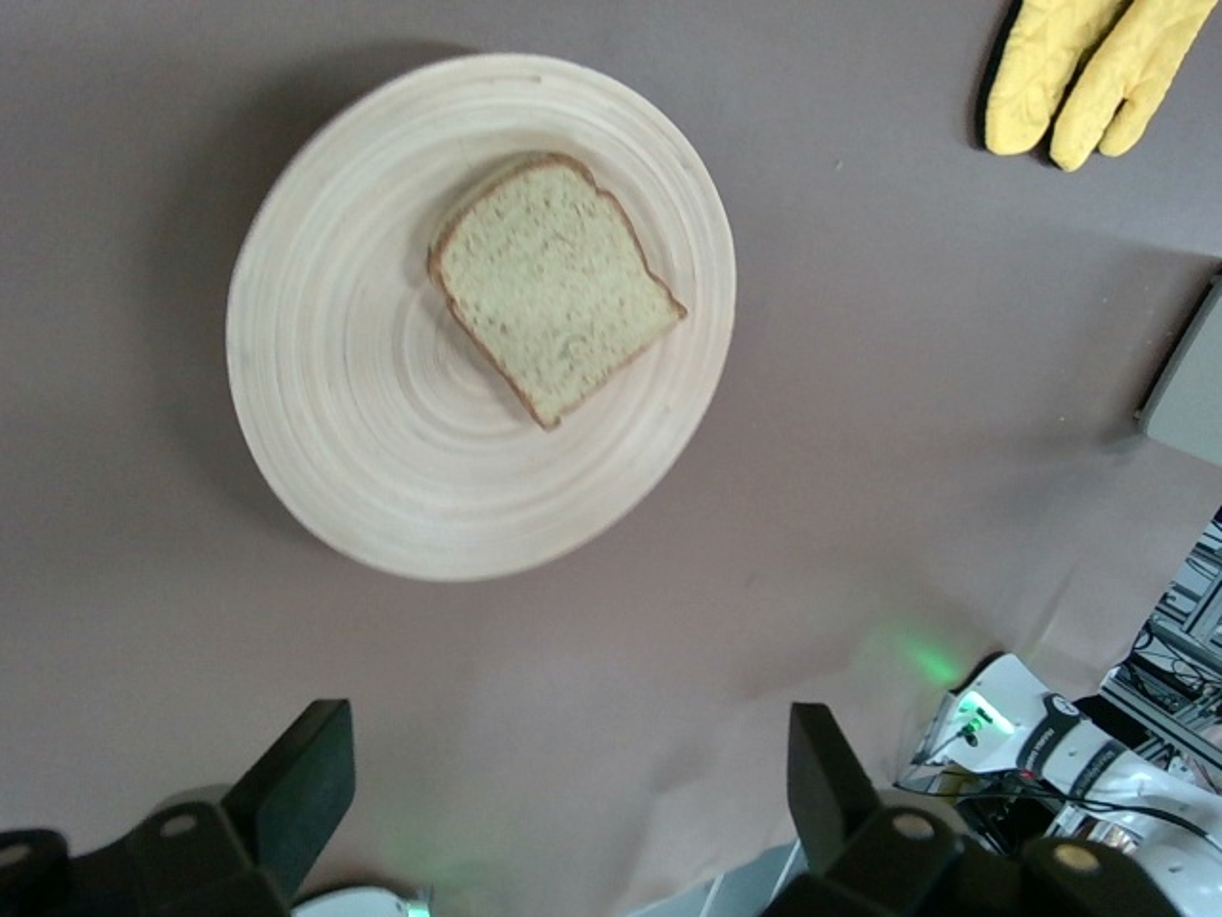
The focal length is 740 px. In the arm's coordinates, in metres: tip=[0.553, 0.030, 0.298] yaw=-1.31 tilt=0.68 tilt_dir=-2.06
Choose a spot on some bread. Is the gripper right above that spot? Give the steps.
Bread: at (537, 258)
Where the gripper would land: (308, 356)
Offset right in the picture: about 0.126 m
Offset up in the picture: about 0.031 m
Picture right, in the arm's axes = (cos(yaw), sin(yaw)) = (cos(-1.31), sin(-1.31)) = (0.258, -0.966)
Picture up, in the arm's axes = (-sin(yaw), cos(yaw)) = (0.966, 0.258)
Move = offset right * picture right + offset up * picture up = 0.126 * (0.258, -0.966) + 0.031 * (0.966, 0.258) = (0.062, -0.114) m
New position = tip + move = (0.553, 0.030) + (0.062, -0.114) = (0.615, -0.084) m
Distance to move = sqrt(0.062^2 + (-0.114)^2) = 0.130 m
Lined up (within 0.02 m)? 0.130 >= 0.02, so no
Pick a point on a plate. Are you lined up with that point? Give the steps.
Plate: at (392, 440)
Where the gripper would land: (308, 356)
Offset right in the picture: about 0.035 m
Offset up in the picture: about -0.064 m
Picture right, in the arm's axes = (cos(yaw), sin(yaw)) = (cos(-1.31), sin(-1.31)) = (0.258, -0.966)
Picture up, in the arm's axes = (-sin(yaw), cos(yaw)) = (0.966, 0.258)
Move = offset right * picture right + offset up * picture up = 0.035 * (0.258, -0.966) + (-0.064) * (0.966, 0.258) = (-0.053, -0.050) m
New position = tip + move = (0.553, 0.030) + (-0.053, -0.050) = (0.500, -0.020) m
Distance to move = sqrt((-0.053)^2 + (-0.050)^2) = 0.073 m
Lined up (within 0.02 m)? 0.073 >= 0.02, so no
